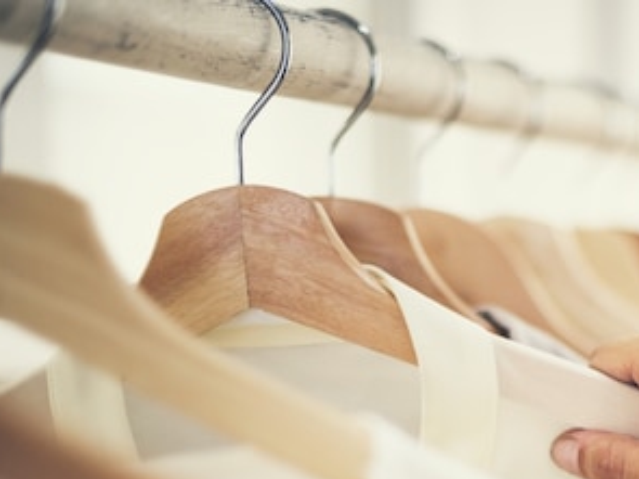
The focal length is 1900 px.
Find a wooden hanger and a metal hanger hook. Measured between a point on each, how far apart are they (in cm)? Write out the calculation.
Wooden hanger: at (380, 219), depth ≈ 113.9 cm
Metal hanger hook: at (533, 109), depth ≈ 139.0 cm
Gap across the image ≈ 14.2 cm
Depth gap = 139.0 - 113.9 = 25.1 cm
Distance = √(gap across the image² + depth gap²) = √(14.2² + 25.1²) = 28.8 cm
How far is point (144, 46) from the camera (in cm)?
98.5
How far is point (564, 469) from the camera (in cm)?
108.6
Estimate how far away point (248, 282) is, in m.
1.038
